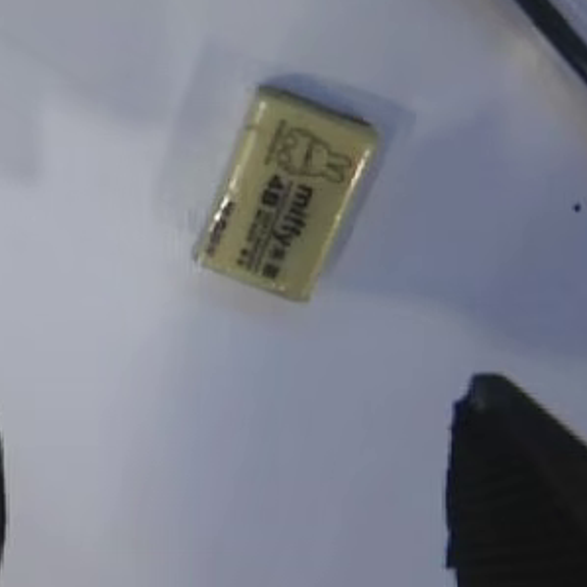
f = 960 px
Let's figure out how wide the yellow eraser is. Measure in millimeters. 21 millimeters
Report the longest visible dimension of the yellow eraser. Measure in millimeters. 32 millimeters
